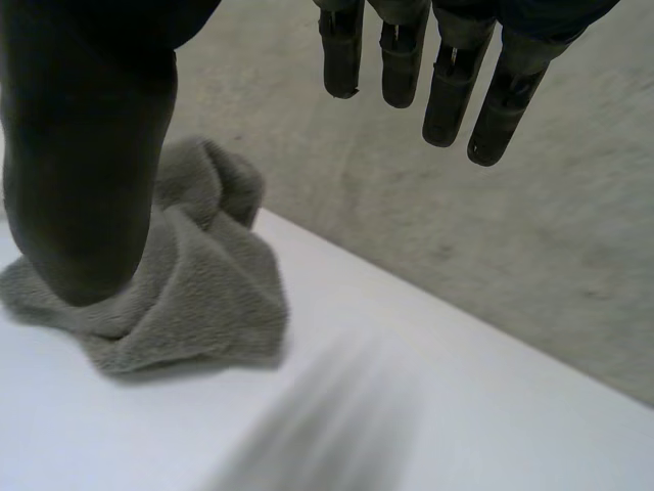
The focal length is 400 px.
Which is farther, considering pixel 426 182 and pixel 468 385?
pixel 426 182

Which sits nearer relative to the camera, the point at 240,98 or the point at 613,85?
the point at 613,85

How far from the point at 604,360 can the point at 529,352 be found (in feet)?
0.324

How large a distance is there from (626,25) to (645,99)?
3.60 inches

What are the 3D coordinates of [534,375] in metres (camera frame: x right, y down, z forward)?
(0.279, 0.177, 0.527)

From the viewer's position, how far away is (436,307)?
23.88 inches

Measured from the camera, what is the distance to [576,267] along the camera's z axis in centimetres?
55.1

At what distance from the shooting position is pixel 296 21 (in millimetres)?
654

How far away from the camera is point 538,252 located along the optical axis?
56.8 cm

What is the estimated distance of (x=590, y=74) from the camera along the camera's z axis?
50.2 centimetres

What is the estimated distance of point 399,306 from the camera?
1.875 feet

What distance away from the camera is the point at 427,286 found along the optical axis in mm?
645

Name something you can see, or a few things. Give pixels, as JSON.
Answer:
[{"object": "towel", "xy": [195, 287]}]

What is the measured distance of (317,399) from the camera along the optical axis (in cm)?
37.9

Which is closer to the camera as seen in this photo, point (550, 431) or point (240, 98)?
point (550, 431)

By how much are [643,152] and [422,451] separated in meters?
0.449

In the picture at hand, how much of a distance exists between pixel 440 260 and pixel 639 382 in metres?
0.309

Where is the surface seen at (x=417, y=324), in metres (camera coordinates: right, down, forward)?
(0.127, 0.112, 0.544)
